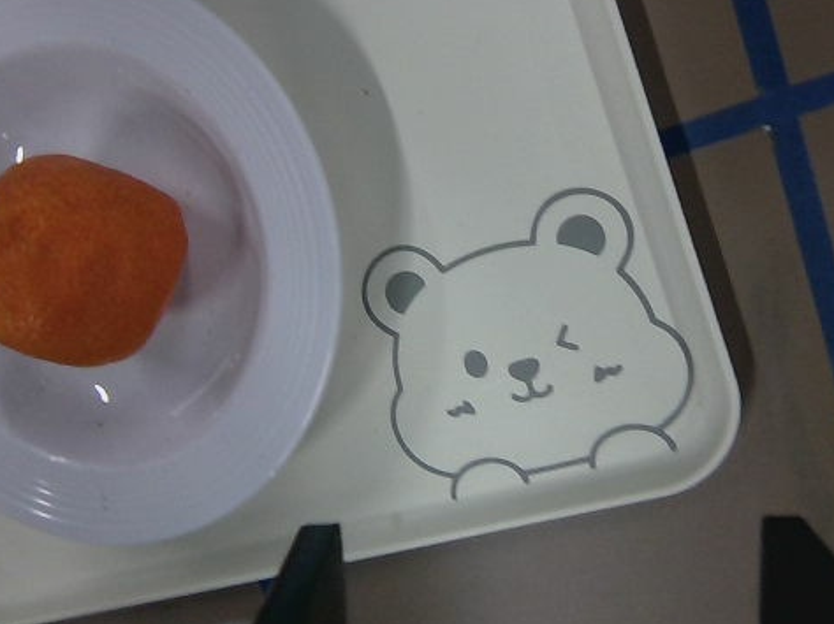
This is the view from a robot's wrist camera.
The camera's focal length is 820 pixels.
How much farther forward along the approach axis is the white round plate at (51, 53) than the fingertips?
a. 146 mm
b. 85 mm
a.

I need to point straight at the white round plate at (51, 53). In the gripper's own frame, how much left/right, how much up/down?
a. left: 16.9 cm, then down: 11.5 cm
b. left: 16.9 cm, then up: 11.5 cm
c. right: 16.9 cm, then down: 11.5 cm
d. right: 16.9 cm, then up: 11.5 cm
b.

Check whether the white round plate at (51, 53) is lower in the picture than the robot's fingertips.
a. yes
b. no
b.

